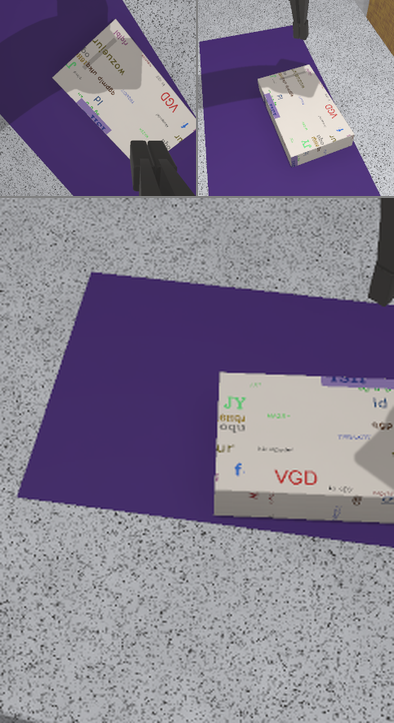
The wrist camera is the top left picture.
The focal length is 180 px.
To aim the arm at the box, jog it 0.007 meters left and 0.009 meters up.
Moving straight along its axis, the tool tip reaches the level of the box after 0.151 meters.
